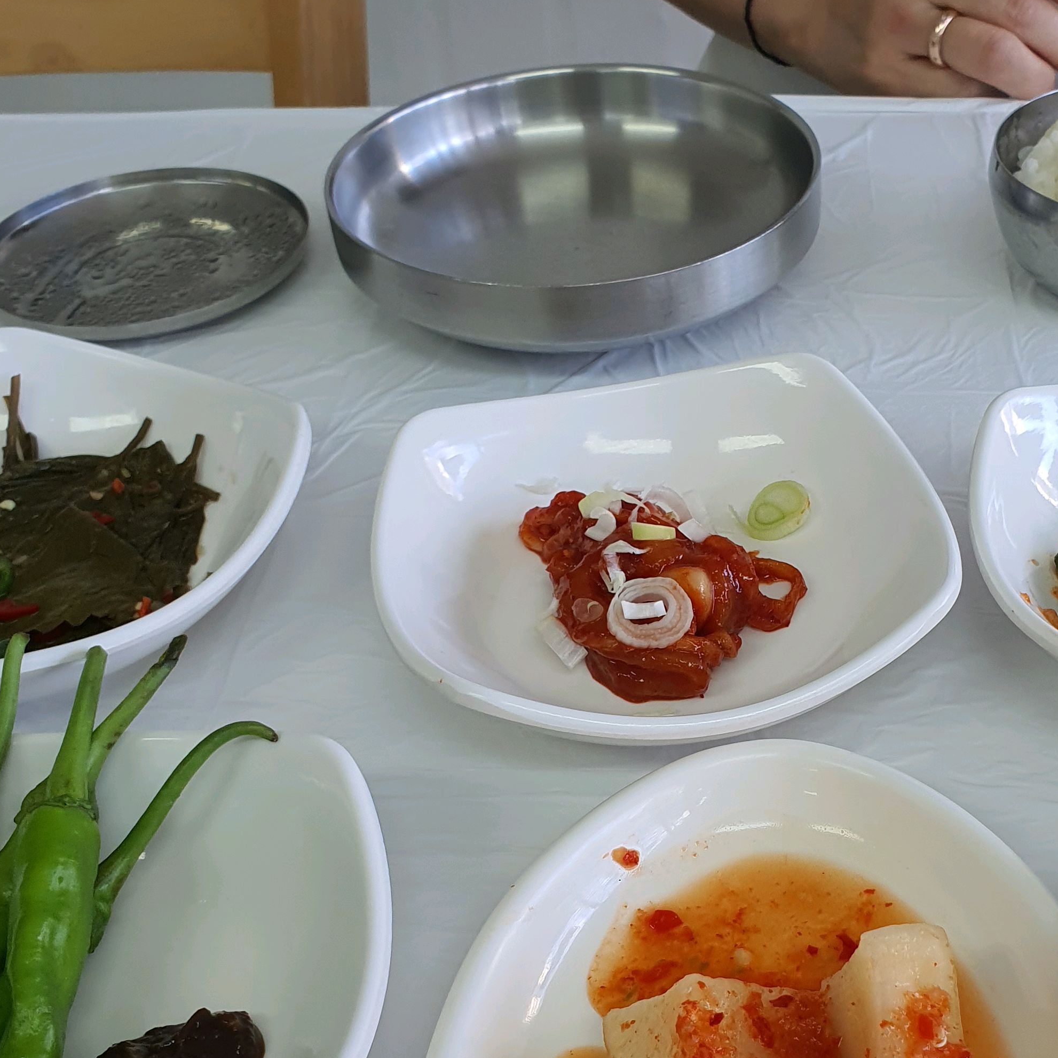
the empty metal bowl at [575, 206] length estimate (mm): 165
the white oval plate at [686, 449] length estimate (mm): 155
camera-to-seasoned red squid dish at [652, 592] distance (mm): 389
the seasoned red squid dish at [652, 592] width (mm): 71
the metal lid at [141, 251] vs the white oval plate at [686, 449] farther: metal lid
